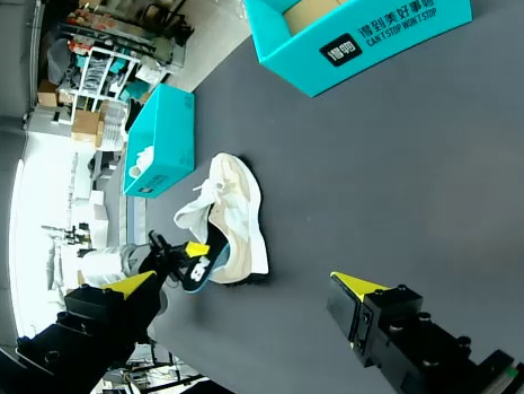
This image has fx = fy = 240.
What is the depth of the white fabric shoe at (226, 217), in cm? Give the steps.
Real size ≈ 15.9 cm
Endpoints: (176, 223), (257, 215)
Size in the image = √((257 - 176)² + (223 - 215)²) = 81 px
Distance = focal length × real size / size in the image = 240 × 15.9 / 81 = 47.1 cm
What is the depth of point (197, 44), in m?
2.83
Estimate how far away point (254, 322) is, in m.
0.46
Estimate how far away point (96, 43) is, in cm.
234.0
